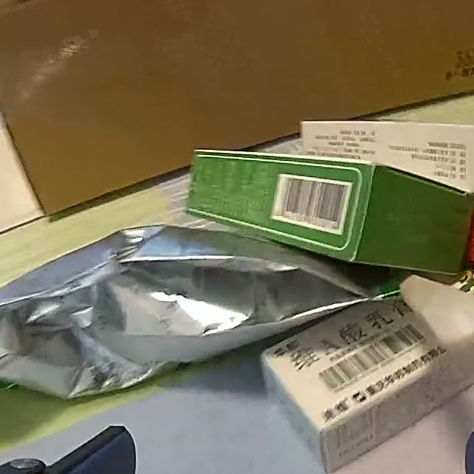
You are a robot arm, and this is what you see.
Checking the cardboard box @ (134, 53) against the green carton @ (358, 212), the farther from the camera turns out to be the cardboard box.
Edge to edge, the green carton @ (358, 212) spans 2.9 centimeters.
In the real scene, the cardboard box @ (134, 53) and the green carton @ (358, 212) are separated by 17.9 centimeters, point to point.
